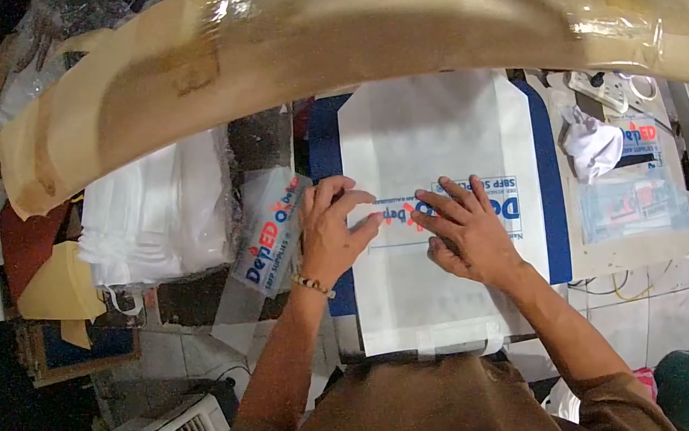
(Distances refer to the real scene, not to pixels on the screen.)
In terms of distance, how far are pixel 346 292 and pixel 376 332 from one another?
0.244ft

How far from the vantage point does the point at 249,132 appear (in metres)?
0.687

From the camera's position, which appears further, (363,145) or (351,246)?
(363,145)

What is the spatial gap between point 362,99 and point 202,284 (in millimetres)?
486

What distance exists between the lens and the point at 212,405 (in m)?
1.082

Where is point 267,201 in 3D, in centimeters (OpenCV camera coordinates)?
(-15.1, -2.8, 65.1)

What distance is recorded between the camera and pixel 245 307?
2.088 feet

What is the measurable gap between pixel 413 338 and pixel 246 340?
1.155ft

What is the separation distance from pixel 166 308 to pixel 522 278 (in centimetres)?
72.0

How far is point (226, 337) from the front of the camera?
638 millimetres

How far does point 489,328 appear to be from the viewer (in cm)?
44.3

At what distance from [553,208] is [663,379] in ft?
4.995

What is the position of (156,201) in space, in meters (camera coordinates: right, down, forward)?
(-0.325, -0.029, 0.512)

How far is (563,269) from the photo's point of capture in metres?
0.431

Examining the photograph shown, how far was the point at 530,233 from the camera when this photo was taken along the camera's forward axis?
1.435ft

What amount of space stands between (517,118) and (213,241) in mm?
554

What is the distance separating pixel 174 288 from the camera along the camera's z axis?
0.673 metres

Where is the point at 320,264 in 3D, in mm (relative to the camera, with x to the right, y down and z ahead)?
(-32, 61, 425)

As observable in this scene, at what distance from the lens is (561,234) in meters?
0.434
